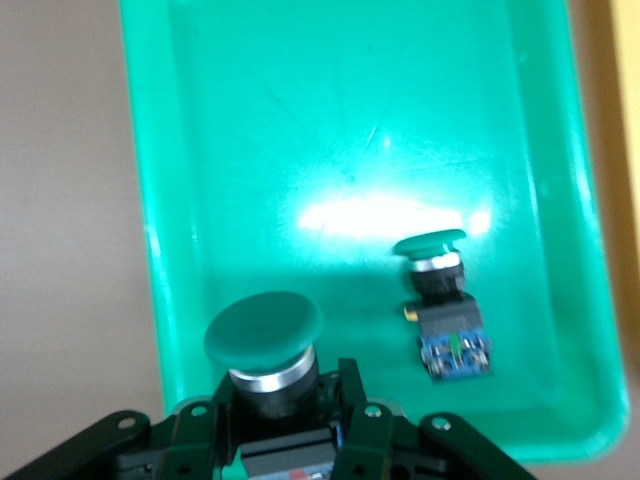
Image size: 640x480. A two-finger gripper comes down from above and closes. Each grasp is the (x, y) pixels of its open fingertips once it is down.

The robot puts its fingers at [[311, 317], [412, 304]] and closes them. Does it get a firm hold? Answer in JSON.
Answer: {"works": false, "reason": "finger_hits_object"}

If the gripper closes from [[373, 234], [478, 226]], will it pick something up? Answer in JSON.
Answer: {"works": false, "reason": "slips"}

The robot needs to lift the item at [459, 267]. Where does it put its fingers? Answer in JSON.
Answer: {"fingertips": [[384, 306], [491, 296]]}

